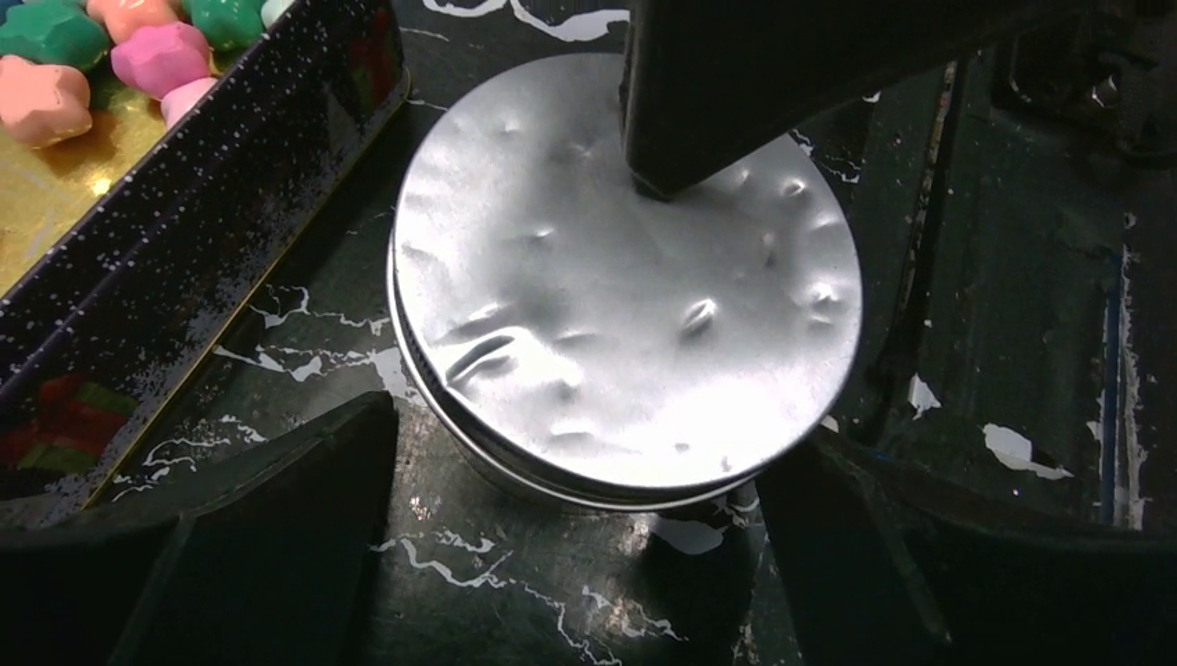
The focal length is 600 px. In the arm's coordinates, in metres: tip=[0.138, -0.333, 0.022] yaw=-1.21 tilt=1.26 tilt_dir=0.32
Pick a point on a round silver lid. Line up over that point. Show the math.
Round silver lid: pixel (630, 325)
Spot straight below the gripper: (568, 410)
Gap right in the picture ≈ 0.002 m
Gap up in the picture ≈ -0.002 m
Picture right, in the arm's axes = (cos(yaw), sin(yaw)) = (cos(-1.21), sin(-1.21)) = (0.353, -0.936)
Picture up, in the arm's axes = (-sin(yaw), cos(yaw)) = (0.936, 0.353)
Move = gap right × picture right + gap up × picture up = 0.002 × (0.353, -0.936) + (-0.002) × (0.936, 0.353) = (-0.001, -0.003) m
Target = tip + move = (0.138, -0.333) + (-0.001, -0.003) = (0.137, -0.336) m
Length of the move = √((-0.001)² + (-0.003)²) = 0.003 m
Lined up before moving (within 0.02 m)? 0.003 < 0.02, so yes
